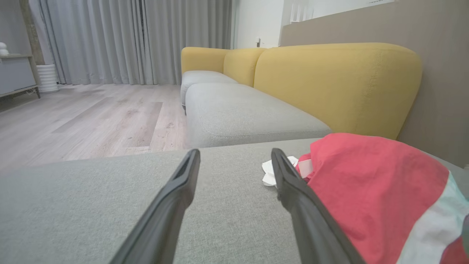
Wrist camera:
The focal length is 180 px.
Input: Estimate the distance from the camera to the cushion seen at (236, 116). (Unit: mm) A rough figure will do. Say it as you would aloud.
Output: seven hundred eleven millimetres
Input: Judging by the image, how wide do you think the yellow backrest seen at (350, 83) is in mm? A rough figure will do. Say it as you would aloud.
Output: three hundred ninety-six millimetres
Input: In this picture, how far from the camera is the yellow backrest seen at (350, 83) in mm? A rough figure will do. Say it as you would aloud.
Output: seven hundred nine millimetres
